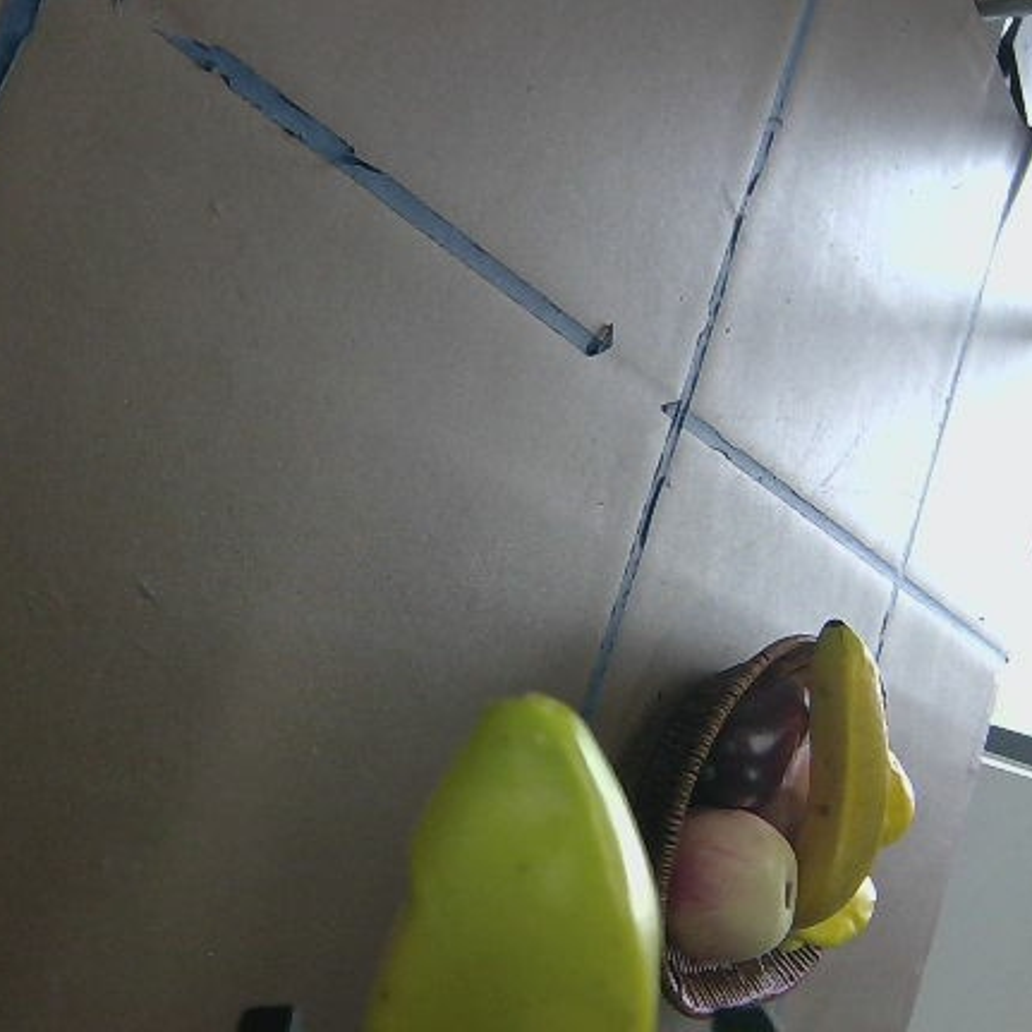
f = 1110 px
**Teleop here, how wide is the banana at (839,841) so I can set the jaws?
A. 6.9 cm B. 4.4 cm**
B.

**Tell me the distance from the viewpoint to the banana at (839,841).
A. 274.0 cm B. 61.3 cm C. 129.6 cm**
B.

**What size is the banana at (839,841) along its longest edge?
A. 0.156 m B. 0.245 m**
A.

